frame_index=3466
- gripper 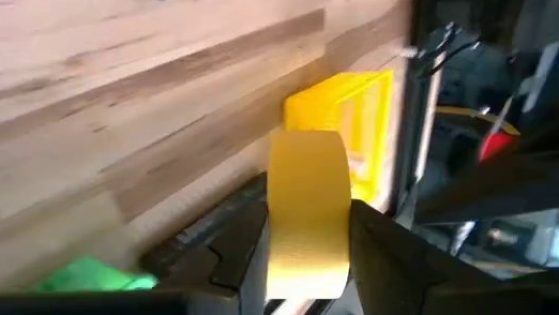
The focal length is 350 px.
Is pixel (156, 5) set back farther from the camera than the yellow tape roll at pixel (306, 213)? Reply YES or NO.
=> YES
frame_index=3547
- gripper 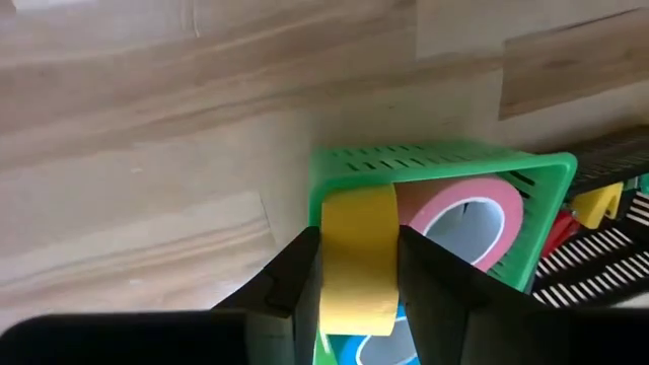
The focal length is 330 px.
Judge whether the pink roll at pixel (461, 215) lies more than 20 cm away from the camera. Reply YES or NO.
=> NO
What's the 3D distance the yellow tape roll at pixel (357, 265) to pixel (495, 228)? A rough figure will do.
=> I get 8 cm.
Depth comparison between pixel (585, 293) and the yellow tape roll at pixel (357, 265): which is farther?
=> The farther one is pixel (585, 293).
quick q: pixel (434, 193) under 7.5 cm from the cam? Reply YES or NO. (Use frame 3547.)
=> NO
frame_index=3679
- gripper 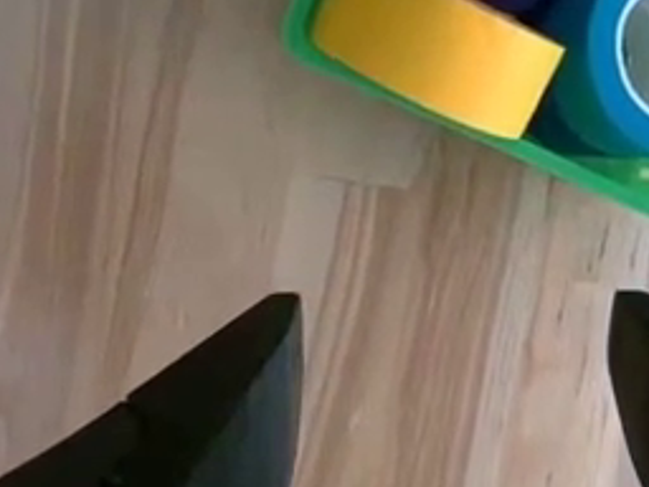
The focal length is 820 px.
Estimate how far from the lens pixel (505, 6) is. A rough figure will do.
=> I'd say 22 cm.
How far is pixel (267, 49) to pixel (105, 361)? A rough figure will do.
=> Roughly 10 cm.
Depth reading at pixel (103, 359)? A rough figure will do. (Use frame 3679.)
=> It's about 24 cm away.
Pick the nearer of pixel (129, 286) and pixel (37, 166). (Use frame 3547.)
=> pixel (37, 166)
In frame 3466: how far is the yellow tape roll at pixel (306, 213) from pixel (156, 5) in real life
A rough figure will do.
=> Roughly 15 cm.
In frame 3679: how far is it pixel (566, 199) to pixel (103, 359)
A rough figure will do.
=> It comes to 16 cm.
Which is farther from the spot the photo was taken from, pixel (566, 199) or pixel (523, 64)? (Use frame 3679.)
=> Pixel (566, 199) sits farther back.
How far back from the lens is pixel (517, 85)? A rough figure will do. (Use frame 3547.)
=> The camera is 18 cm from pixel (517, 85).
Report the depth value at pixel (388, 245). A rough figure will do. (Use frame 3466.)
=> I'd say 7 cm.
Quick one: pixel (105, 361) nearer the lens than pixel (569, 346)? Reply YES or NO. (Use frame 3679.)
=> YES
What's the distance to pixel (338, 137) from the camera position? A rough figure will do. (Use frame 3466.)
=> About 12 cm from the camera.
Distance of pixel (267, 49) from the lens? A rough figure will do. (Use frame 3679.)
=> It's roughly 24 cm from the lens.
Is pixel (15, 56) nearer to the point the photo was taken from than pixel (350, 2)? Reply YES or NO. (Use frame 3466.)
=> YES
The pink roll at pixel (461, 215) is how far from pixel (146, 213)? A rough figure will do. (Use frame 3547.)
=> They're about 15 cm apart.
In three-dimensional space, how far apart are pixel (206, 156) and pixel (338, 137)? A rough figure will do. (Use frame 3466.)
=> Somewhere around 16 cm.
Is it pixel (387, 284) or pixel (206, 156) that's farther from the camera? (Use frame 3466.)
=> It's pixel (206, 156).
